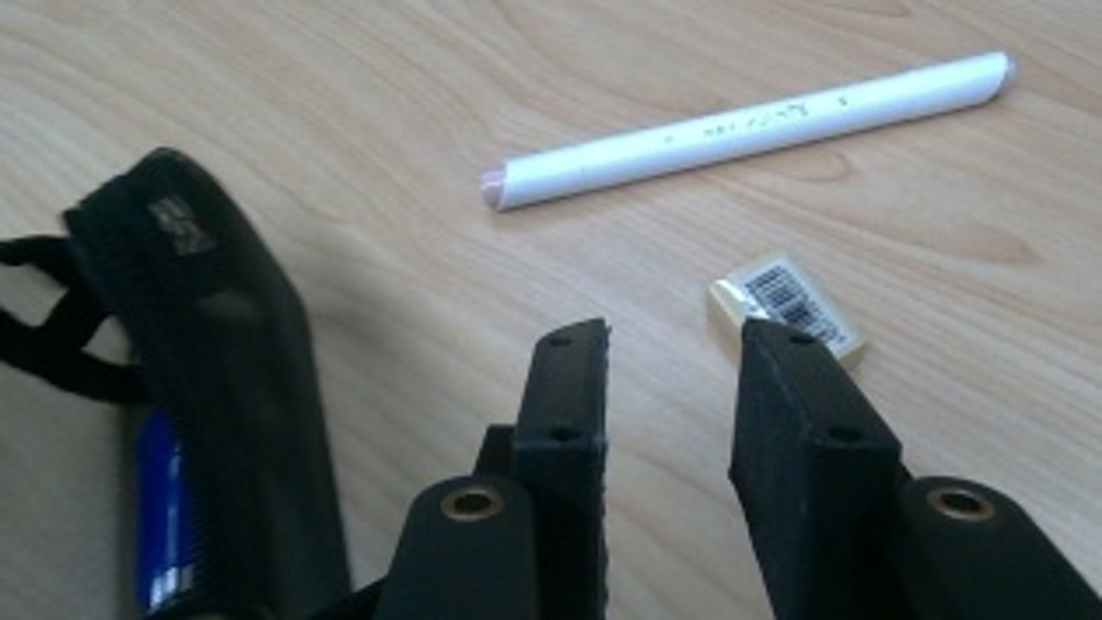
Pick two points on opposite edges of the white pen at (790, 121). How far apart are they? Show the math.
Actual size ≈ 14.4 cm
Edge pixels: (482, 190), (1012, 73)
Apparent size = √((1012 − 482)² + (190 − 73)²) = 543 px
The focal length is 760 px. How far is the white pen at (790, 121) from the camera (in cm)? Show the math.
Depth = focal length × actual size ÷ apparent size = 760 × 14.4 ÷ 543 = 20.2 cm
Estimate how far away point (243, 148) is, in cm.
23.7
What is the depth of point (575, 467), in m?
0.077
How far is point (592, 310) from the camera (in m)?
0.195
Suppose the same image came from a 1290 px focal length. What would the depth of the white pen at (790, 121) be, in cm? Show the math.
Depth = focal length × actual size ÷ apparent size = 1290 × 14.4 ÷ 543 = 34.2 cm
